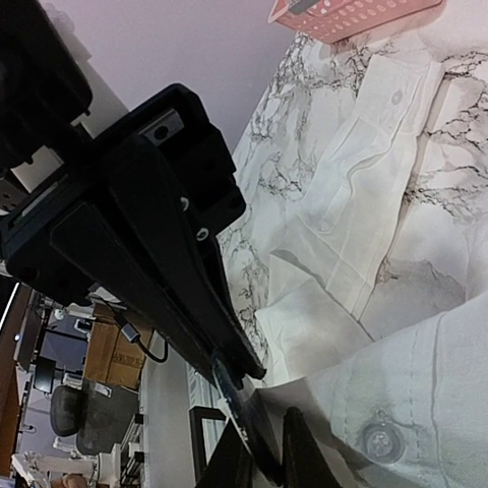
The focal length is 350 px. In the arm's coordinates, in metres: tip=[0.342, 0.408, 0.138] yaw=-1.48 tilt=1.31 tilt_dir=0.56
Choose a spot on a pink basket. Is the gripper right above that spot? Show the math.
Pink basket: pixel (328, 20)
Going straight down, the gripper lands at: (463, 408)
Error right in the picture ≈ 0.024 m (as if seen from straight overhead; perspective puts the point's pixel left of the landing spot)
Error up in the picture ≈ 0.365 m
Picture right, in the arm's axes = (cos(yaw), sin(yaw)) = (cos(-1.48), sin(-1.48)) = (0.091, -0.996)
Picture up, in the arm's axes = (-sin(yaw), cos(yaw)) = (0.996, 0.091)
Move = error right × picture right + error up × picture up = 0.024 × (0.091, -0.996) + 0.365 × (0.996, 0.091) = (0.366, 0.009) m
Target = tip + move = (0.342, 0.408) + (0.366, 0.009) = (0.708, 0.417) m
Distance to move = √(0.366² + 0.009²) = 0.366 m
Lined up (within 0.02 m)? 0.366 ≥ 0.02, so no
